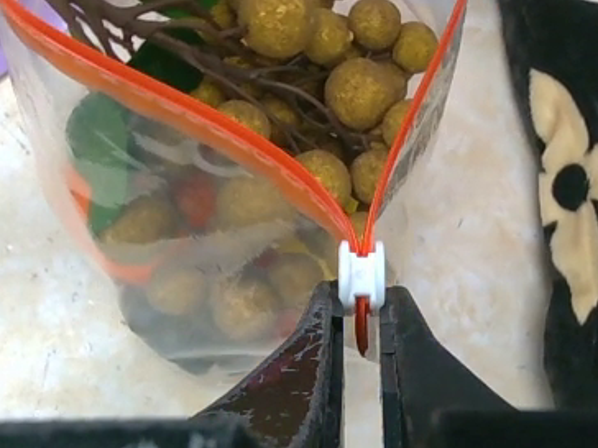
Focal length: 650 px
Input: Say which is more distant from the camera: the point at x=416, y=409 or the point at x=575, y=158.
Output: point at x=575, y=158
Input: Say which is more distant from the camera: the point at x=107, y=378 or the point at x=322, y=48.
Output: point at x=107, y=378
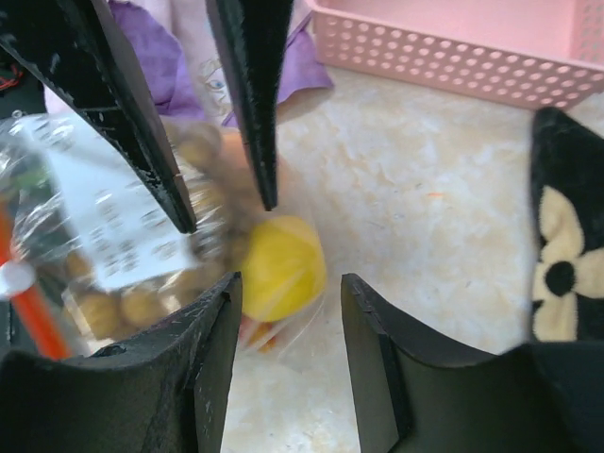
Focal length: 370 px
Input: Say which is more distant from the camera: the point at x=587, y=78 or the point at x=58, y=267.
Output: point at x=587, y=78
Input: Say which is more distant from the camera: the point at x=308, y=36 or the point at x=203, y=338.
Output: point at x=308, y=36
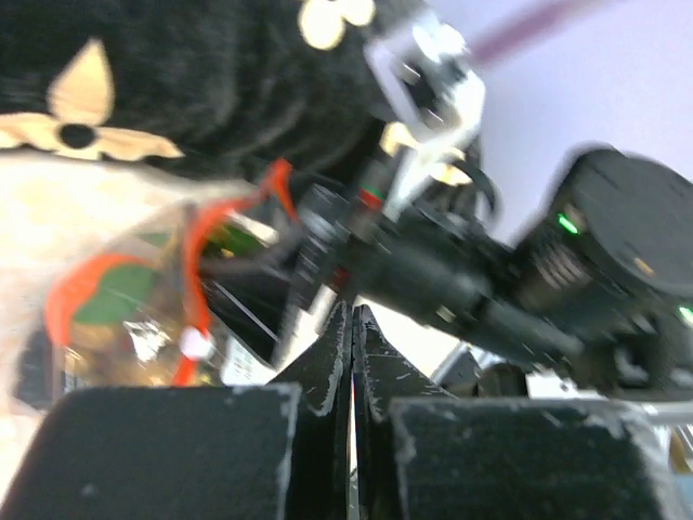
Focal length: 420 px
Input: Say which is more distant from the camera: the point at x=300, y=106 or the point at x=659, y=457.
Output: point at x=300, y=106
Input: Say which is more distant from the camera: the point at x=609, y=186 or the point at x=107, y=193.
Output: point at x=107, y=193
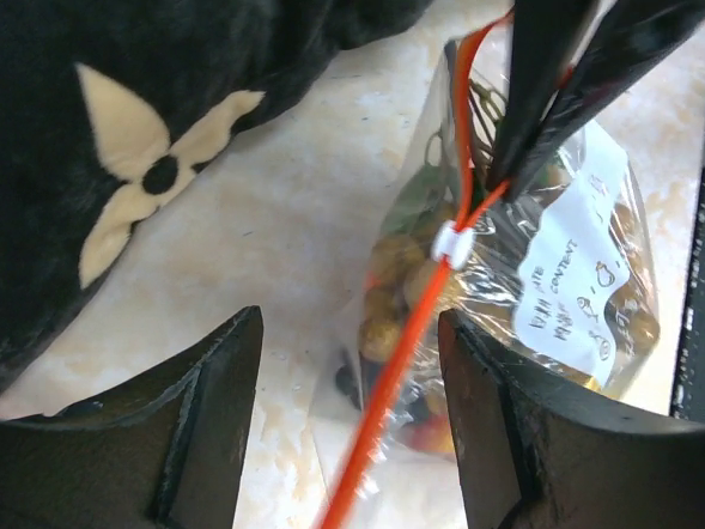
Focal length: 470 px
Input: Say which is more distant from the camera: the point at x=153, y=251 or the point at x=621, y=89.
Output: point at x=153, y=251
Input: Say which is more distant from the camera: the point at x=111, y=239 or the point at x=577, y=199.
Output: point at x=111, y=239
